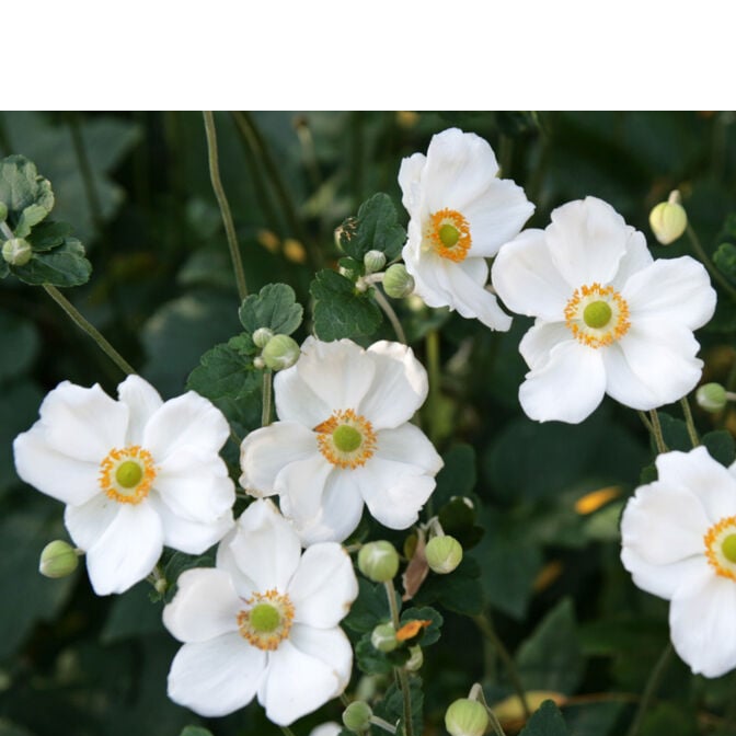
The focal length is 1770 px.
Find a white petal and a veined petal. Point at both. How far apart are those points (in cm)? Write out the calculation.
White petal: at (709, 627), depth ≈ 52.3 cm
Veined petal: at (216, 675), depth ≈ 53.9 cm
Offset across the image ≈ 14.8 cm
Depth offset = 53.9 − 52.3 = 1.6 cm
Total distance = √(offset across the image² + depth offset²) = √(14.8² + 1.6²) = 14.9 cm
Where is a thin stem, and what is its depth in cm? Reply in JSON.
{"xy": [222, 204], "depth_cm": 58.1}
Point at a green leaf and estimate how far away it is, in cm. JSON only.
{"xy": [342, 308], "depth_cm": 53.9}
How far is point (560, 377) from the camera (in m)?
0.56
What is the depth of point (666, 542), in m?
0.53
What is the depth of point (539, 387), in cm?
55.6
